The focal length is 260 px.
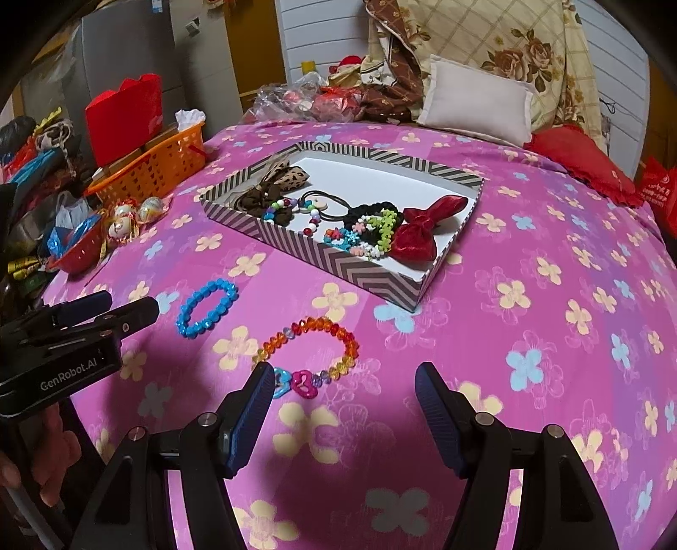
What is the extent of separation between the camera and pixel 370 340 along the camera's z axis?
19.4cm

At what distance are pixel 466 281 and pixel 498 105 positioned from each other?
0.860 m

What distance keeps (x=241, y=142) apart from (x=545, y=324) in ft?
2.547

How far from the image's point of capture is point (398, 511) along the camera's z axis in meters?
0.115

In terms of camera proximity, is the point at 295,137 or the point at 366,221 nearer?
the point at 366,221

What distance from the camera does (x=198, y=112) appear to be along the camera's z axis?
45.4cm

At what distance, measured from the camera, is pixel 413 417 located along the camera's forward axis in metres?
0.153

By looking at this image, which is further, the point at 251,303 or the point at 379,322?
the point at 251,303

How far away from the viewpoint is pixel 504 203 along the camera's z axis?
1.020 ft

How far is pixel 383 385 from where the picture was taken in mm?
171

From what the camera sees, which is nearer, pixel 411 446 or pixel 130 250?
pixel 411 446

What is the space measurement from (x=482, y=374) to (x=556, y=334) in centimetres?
9.5

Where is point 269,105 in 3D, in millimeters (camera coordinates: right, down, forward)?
(-248, -681, 697)

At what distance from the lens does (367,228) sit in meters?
0.261

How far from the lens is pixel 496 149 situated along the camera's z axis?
40.6cm

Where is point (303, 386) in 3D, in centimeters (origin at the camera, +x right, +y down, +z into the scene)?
(-2.6, 5.9, 17.4)

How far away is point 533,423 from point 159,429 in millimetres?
284
